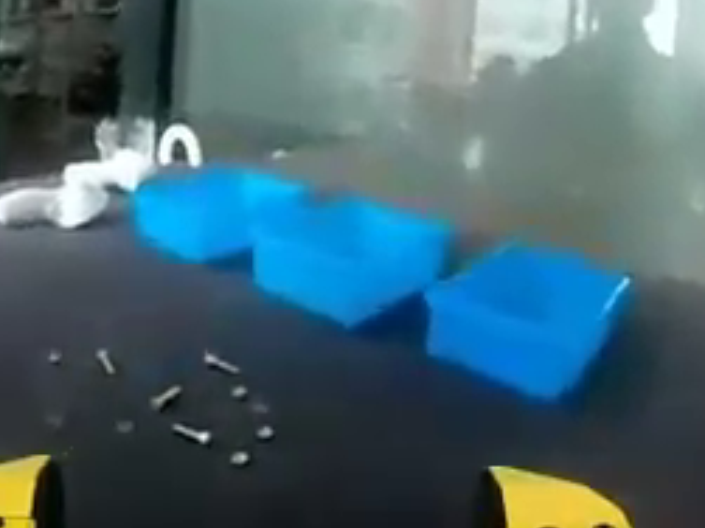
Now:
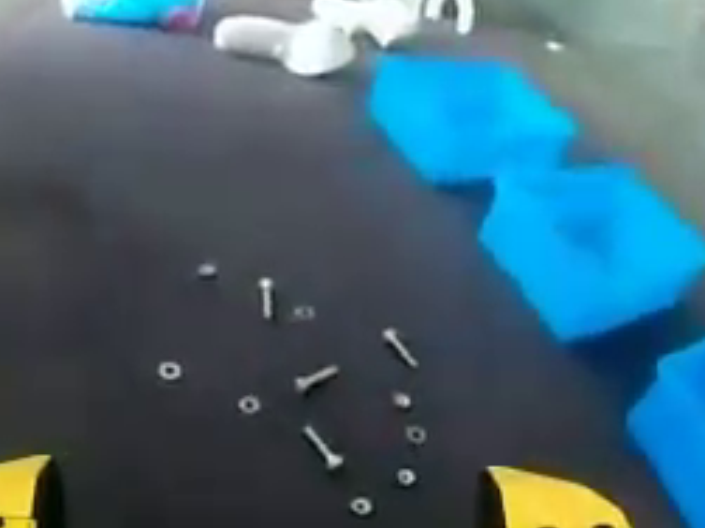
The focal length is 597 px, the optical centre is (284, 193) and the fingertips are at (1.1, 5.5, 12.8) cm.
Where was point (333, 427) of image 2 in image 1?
[195, 419]
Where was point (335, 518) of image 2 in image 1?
[223, 471]
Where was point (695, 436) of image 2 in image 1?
[491, 332]
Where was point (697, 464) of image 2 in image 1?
[505, 350]
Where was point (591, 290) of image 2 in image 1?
[358, 284]
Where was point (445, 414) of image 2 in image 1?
[276, 391]
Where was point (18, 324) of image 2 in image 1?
out of view
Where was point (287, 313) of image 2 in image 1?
[126, 367]
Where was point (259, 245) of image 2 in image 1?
[88, 336]
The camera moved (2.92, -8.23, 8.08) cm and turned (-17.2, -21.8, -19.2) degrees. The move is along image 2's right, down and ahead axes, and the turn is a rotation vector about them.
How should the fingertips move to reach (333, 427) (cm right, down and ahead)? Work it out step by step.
In image 1: (195, 419)
Lens distortion: large, but it has little effect on this depth
Corrected for the turn = (195, 419) rotated by (17.2, 21.8, 19.2) degrees = (384, 229)
Shift in y = 229 − 427 = -198 px
Pixels from centre = 229 − 193 = 36 px
Depth = (focal length × move down − pixels from centre × move ahead) / shift = (597 × (-8.23) − 36 × 8.08) / (-198) = (-4913.31 − 290.88) / (-198) = -5204.19 / (-198) = 26.3 cm
Right of the camera ≈ 2.3 cm
Down from the camera ≈ 10.9 cm
Offset = (right, down, depth) − fingertips = (2.3, 10.9, 26.3) − (1.1, 5.5, 12.8) = (1.2, 5.4, 13.5) cm
Is that point where the fingertips would close? no
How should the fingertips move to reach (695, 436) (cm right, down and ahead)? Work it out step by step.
In image 1: (491, 332)
Lens distortion: too large to triangulate
Estimated depth ≈ 24.1 cm
Right of the camera ≈ 21.7 cm
Down from the camera ≈ 12.9 cm
Offset = (right, down, depth) − fingertips = (21.7, 12.9, 24.1) − (1.1, 5.5, 12.8) = (20.6, 7.4, 11.3) cm
Is that point where the fingertips would close? no
